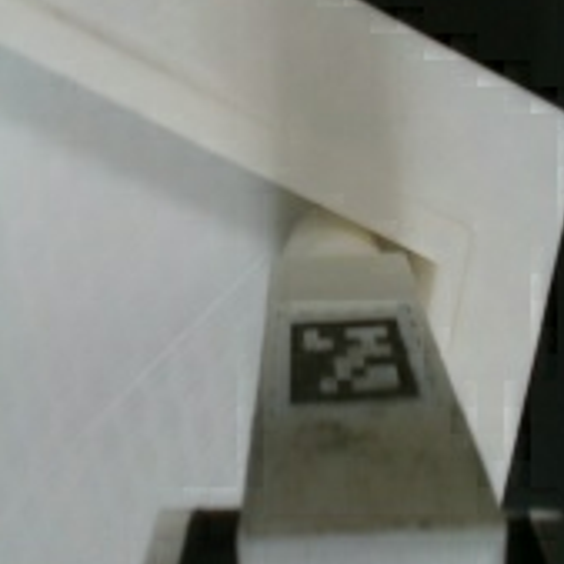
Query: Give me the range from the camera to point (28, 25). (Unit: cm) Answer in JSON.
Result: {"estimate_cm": 11.6}
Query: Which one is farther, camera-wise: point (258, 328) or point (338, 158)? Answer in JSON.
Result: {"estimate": "point (258, 328)"}
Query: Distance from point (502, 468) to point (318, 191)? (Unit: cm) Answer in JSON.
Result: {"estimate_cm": 6.1}
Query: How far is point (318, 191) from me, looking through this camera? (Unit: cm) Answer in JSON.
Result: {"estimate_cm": 12.0}
